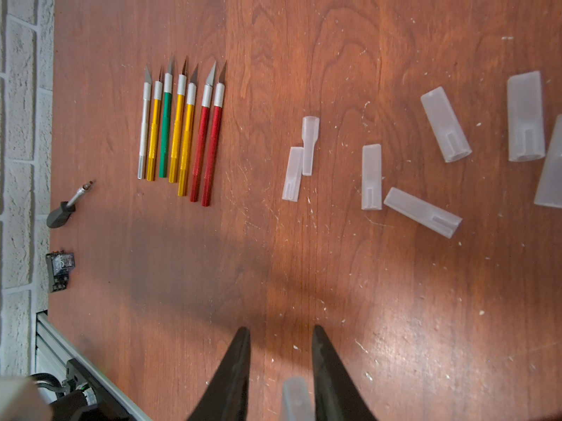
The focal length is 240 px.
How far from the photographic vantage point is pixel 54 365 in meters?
0.480

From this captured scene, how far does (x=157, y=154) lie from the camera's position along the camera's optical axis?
0.290 m

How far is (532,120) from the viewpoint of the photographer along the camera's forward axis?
0.115 metres

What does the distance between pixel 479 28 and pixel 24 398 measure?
0.244 m

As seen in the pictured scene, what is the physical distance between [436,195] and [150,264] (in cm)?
31.5

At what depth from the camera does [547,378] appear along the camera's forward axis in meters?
0.119

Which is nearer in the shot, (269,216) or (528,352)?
(528,352)

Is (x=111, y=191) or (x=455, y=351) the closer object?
(x=455, y=351)

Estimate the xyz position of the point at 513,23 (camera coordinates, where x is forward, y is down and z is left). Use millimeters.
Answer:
(123, -93, -123)

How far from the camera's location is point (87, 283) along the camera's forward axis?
401mm

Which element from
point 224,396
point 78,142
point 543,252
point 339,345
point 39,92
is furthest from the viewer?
point 39,92

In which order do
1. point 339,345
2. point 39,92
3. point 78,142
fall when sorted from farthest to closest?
point 39,92 > point 78,142 > point 339,345

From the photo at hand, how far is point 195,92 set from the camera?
0.834 feet

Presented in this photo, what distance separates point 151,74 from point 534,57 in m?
0.355

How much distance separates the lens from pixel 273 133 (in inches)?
8.01

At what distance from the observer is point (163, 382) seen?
0.290 metres

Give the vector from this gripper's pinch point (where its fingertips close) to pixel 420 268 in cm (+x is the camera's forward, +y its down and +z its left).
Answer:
(5.1, -1.5, -8.6)

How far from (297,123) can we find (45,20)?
706mm

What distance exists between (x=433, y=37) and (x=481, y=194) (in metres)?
0.092

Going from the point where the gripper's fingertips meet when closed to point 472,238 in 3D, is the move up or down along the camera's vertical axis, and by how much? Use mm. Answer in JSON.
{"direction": "up", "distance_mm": 34}

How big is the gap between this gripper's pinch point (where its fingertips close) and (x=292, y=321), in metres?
0.105

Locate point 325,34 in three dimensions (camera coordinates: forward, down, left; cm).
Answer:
(17.8, -12.5, -3.3)

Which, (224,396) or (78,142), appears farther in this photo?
(78,142)

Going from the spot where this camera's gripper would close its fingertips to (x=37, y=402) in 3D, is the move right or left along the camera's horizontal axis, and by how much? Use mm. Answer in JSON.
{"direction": "left", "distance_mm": 75}

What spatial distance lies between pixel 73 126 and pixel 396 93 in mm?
541

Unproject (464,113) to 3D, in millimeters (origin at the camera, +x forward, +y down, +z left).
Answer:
(135, -52, -105)

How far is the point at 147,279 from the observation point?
30.7 centimetres
